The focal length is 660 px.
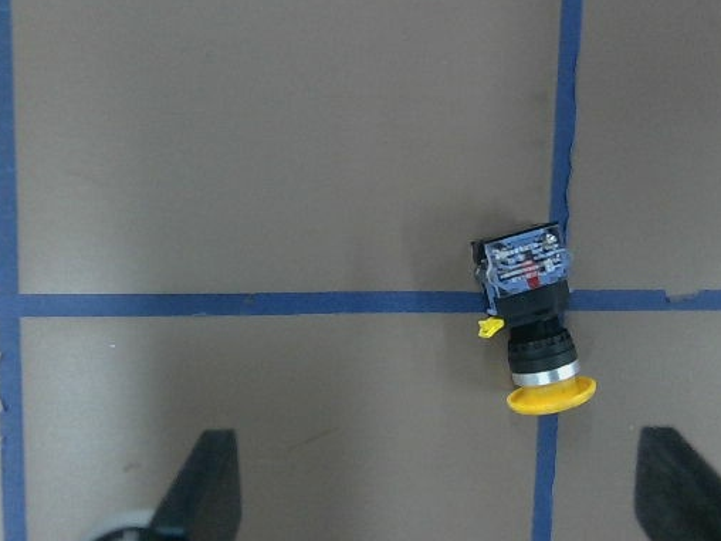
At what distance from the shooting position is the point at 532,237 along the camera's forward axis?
0.271m

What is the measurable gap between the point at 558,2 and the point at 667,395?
0.188 metres

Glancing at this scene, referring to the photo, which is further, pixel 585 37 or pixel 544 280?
pixel 585 37

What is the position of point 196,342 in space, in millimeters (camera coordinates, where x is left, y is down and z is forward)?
(71, 32, 292)

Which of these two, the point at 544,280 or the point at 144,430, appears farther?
the point at 144,430

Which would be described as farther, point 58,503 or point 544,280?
point 58,503

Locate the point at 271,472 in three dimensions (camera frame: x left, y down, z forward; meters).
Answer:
(0.040, 0.091, 0.299)

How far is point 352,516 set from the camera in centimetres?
30.4

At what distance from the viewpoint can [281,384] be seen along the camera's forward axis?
0.971 ft

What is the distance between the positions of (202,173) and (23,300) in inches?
3.62

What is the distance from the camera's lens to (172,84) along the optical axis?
0.282 m

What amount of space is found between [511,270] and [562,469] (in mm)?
108

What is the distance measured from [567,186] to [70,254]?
218mm

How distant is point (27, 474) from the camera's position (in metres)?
0.291

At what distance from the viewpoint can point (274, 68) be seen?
284mm

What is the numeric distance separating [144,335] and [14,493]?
0.089m

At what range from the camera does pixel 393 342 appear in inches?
11.76

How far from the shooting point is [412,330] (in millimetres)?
299

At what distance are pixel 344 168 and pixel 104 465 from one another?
0.167 meters

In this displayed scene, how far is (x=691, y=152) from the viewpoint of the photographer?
11.85 inches

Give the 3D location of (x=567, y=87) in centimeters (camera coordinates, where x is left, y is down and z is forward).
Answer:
(-9.2, -8.1, 29.4)
